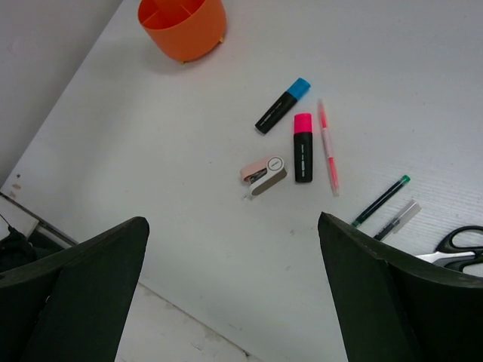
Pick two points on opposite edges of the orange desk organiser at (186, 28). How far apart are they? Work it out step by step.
Actual size ~ 13.8 cm
Edges: (146, 31), (224, 31)
Size in the image = 224 - 146 = 78 px
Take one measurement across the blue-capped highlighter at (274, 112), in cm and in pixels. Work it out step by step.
Actual size ~ 10.6 cm
Edges: (258, 130), (306, 81)
Size in the image = sqrt((306 - 258)**2 + (130 - 81)**2) = 69 px
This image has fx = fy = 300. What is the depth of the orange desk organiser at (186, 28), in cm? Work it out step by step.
Distance from the camera = focal length * actual size / size in the image = 300 * 13.8 / 78 = 53.1 cm
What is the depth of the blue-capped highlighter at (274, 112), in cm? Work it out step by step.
Distance from the camera = focal length * actual size / size in the image = 300 * 10.6 / 69 = 46.1 cm
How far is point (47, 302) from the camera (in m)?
0.074
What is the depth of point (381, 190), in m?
0.384
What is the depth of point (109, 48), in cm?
69.2
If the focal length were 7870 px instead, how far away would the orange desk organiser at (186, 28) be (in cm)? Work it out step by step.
Distance from the camera = focal length * actual size / size in the image = 7870 * 13.8 / 78 = 1392.4 cm
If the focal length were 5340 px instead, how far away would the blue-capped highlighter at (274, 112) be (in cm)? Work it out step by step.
Distance from the camera = focal length * actual size / size in the image = 5340 * 10.6 / 69 = 820.3 cm
